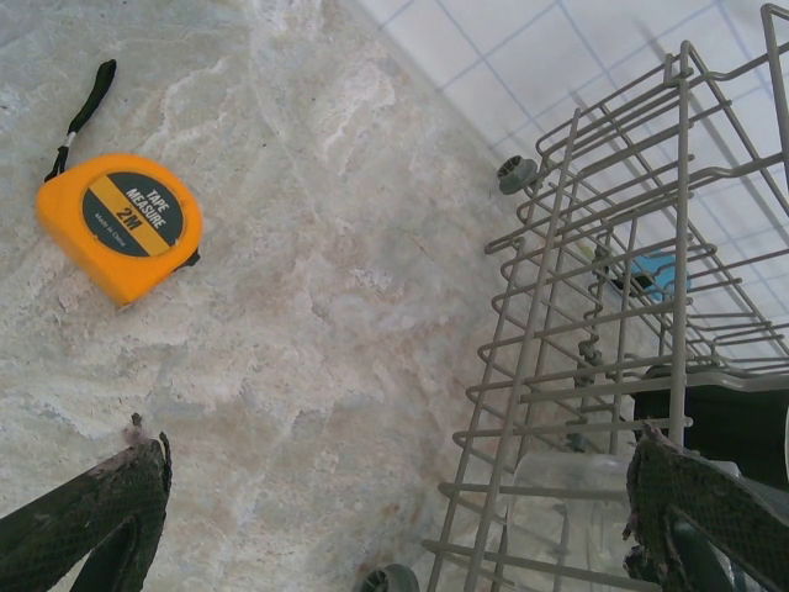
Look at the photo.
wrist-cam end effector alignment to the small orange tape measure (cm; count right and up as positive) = [-12.2, 1.0]
